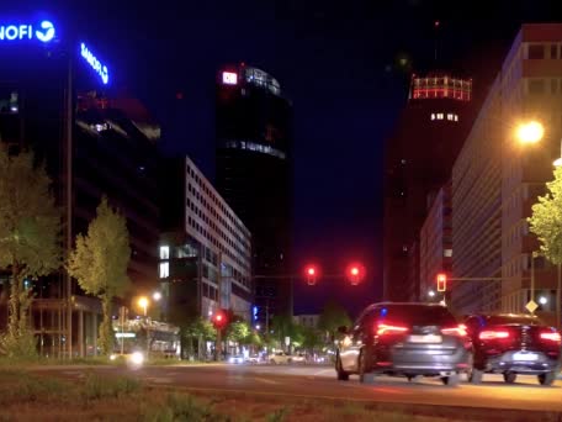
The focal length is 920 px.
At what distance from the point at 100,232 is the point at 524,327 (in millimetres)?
36784

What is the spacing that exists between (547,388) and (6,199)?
2805 centimetres

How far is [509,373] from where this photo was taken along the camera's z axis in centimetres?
2231

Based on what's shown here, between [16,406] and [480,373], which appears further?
[480,373]

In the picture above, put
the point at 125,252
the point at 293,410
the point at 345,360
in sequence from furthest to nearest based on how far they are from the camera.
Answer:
the point at 125,252
the point at 345,360
the point at 293,410

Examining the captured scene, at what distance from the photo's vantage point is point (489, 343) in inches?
857

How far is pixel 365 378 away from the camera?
1951 cm

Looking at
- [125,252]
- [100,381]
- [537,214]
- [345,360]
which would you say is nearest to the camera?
[100,381]

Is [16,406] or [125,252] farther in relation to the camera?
[125,252]

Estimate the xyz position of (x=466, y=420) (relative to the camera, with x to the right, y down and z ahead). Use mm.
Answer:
(2145, 2416, 10626)

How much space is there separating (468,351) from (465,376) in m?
5.72

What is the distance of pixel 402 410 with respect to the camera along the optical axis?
37.6 ft

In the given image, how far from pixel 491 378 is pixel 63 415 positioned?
18599mm

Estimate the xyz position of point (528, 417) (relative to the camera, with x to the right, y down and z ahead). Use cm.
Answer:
(288, 240, 1069)

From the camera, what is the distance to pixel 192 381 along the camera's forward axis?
18904 mm

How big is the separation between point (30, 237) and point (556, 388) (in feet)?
90.0

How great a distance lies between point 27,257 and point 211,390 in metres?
28.8

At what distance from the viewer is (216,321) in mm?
58629

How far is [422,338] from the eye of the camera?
18.6m

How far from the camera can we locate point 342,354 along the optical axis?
70.1ft

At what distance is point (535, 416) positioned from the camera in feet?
35.3

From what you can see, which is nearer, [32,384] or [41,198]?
[32,384]

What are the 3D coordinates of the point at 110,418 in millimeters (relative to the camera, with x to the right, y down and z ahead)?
(-1783, 2169, 9652)
